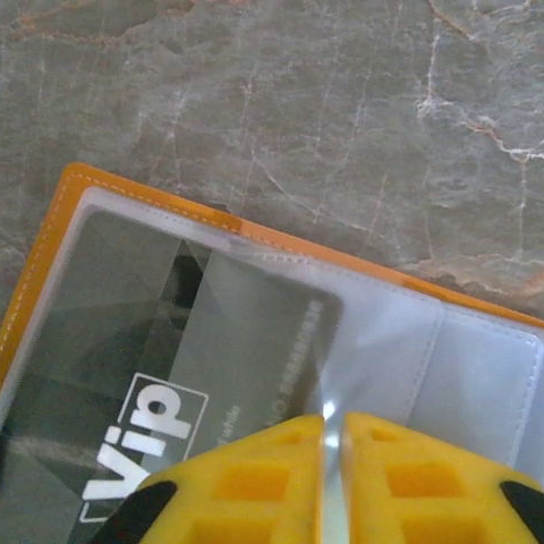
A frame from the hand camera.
Q: which direction should the robot hand go, and how much, to face the sleeved VIP card near <196, 341> straight on
A. 32 mm left / 14 mm up
B. 32 mm right / 14 mm up
A: A. 32 mm left / 14 mm up
